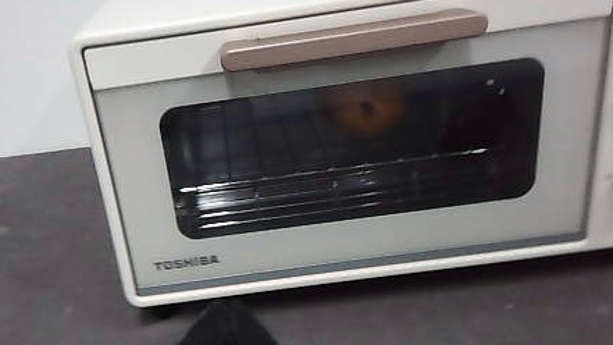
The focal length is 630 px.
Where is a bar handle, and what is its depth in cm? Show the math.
Location: (353, 39)
Edge pixels: (219, 59), (486, 19)
Size in the image = √((486 − 219)² + (59 − 19)²) = 270 px
True size ≈ 13.6 cm
Distance = focal length × true size / size in the image = 630 × 13.6 / 270 = 31.7 cm
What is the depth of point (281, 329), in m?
0.41
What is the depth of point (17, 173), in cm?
74.5
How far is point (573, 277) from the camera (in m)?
0.42
